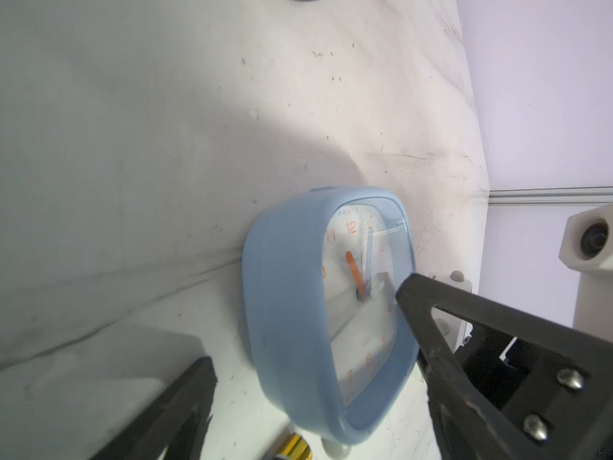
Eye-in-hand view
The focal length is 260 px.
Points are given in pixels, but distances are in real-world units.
Checking: how far is the spot at (175, 67) from the spot at (46, 297)? approx. 72 millimetres
Find the distance between the spot at (258, 360) and the camera. approx. 101 millimetres
how far away is the spot at (290, 165) from the camera in this shot approx. 126 millimetres
